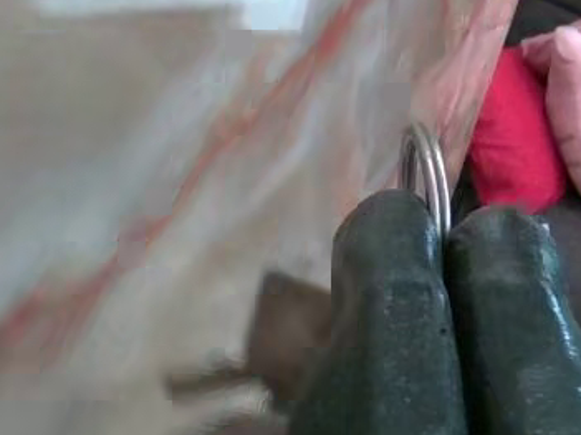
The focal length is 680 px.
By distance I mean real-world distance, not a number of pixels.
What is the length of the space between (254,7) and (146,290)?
77 millimetres

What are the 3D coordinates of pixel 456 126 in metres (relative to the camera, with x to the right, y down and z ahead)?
(0.126, -0.069, 0.498)

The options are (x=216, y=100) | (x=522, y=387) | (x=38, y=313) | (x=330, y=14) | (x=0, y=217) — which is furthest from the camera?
(x=330, y=14)

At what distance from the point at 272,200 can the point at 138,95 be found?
95 mm

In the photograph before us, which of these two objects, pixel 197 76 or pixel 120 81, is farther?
pixel 197 76

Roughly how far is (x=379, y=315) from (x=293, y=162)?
0.579ft

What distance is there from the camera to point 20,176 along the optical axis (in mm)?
123

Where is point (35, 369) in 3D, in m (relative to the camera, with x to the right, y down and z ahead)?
(-0.053, 0.032, 0.151)

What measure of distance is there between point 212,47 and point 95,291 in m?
0.06

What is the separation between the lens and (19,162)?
12.2 centimetres

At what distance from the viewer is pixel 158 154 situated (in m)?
0.16

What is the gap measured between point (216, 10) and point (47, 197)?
0.188 feet

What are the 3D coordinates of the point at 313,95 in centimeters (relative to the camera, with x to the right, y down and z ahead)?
(0.8, -4.1, 22.9)

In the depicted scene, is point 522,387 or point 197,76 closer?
point 522,387

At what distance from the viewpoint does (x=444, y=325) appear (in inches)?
2.46

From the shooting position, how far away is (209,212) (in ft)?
0.64

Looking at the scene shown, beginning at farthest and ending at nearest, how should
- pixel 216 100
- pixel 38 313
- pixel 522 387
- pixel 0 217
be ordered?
pixel 216 100 → pixel 38 313 → pixel 0 217 → pixel 522 387

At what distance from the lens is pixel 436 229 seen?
8.5cm

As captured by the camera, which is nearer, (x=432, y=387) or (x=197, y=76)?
(x=432, y=387)

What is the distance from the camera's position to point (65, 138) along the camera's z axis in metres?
0.13

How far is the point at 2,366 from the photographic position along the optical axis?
0.461 ft

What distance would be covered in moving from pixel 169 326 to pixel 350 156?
0.12 meters

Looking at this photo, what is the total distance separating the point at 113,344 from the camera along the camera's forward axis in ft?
0.57
